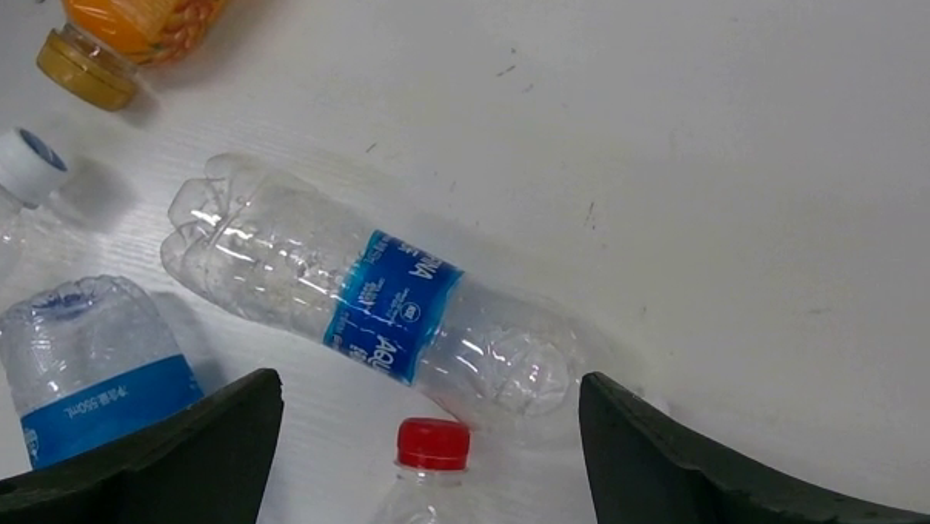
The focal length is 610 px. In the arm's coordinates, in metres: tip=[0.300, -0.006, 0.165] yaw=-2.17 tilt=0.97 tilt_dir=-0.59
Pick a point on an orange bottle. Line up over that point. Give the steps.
Orange bottle: pixel (140, 2)
Going straight down, the gripper lands at: (441, 379)
Gap right in the picture ≈ -0.134 m
Gap up in the picture ≈ 0.166 m
Picture right, in the arm's axes = (cos(yaw), sin(yaw)) = (cos(-2.17), sin(-2.17)) = (-0.564, -0.826)
Picture up, in the arm's axes = (-sin(yaw), cos(yaw)) = (0.826, -0.564)
Move = gap right · picture right + gap up · picture up = -0.134 · (-0.564, -0.826) + 0.166 · (0.826, -0.564) = (0.213, 0.017) m
New position = tip + move = (0.300, -0.006) + (0.213, 0.017) = (0.513, 0.011) m
Length of the move = √(0.213² + 0.017²) = 0.214 m
Lined up before moving (within 0.02 m)? 0.214 ≥ 0.02, so no
